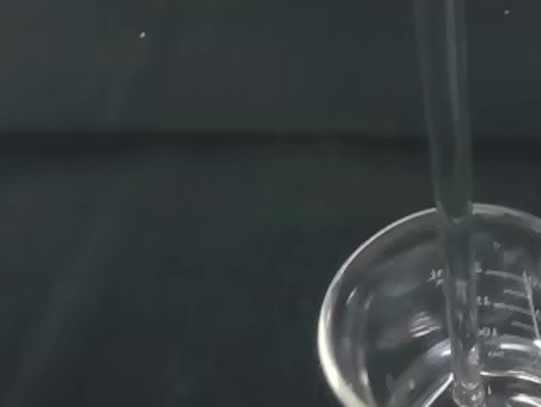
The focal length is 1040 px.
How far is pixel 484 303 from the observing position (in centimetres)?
30.1

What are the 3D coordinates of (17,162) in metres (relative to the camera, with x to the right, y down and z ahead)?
(-0.118, -0.019, 0.483)

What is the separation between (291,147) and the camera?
17.33 inches

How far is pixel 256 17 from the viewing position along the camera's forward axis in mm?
500

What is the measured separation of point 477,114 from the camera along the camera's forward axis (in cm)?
42.2

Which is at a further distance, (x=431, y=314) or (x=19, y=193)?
(x=19, y=193)

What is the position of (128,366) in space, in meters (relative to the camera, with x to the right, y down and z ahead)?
(-0.054, 0.062, 0.393)

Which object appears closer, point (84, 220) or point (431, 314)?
point (431, 314)

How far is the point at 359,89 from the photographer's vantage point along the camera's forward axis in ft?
1.477

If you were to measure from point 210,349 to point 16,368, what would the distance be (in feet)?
0.264

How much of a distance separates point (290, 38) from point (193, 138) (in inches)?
2.73

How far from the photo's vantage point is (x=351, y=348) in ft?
0.890

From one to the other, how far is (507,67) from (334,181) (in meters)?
0.088

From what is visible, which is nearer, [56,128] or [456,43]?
[456,43]

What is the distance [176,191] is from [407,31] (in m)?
0.126

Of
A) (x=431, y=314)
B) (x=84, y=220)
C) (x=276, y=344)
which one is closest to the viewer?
(x=431, y=314)

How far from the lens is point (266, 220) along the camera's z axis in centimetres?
41.9

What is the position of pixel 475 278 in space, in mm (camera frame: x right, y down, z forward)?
(58, 21, 293)

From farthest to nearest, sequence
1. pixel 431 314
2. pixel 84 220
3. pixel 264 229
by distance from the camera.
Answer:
pixel 84 220 > pixel 264 229 > pixel 431 314

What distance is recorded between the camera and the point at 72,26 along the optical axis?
537 millimetres

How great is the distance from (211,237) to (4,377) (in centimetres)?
9.8

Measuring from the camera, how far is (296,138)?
0.443 m

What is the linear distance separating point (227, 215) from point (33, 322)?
0.090 meters
